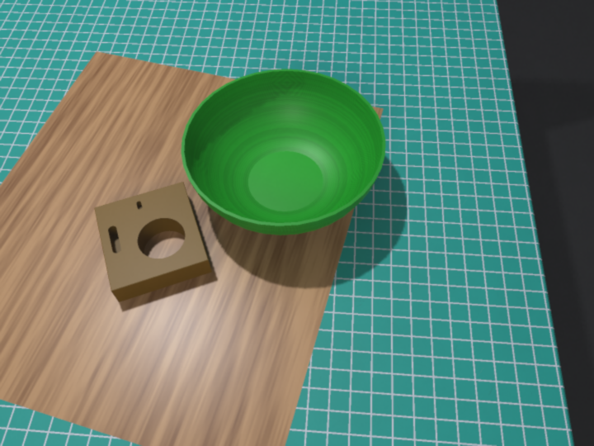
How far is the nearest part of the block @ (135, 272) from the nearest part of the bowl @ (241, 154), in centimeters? 2cm
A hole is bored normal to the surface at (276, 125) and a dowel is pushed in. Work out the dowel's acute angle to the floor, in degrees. 50 degrees
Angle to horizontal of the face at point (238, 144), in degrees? 37 degrees
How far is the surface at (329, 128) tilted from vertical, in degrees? 45 degrees
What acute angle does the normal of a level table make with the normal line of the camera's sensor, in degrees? 33 degrees
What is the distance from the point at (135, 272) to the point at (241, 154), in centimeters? 18cm
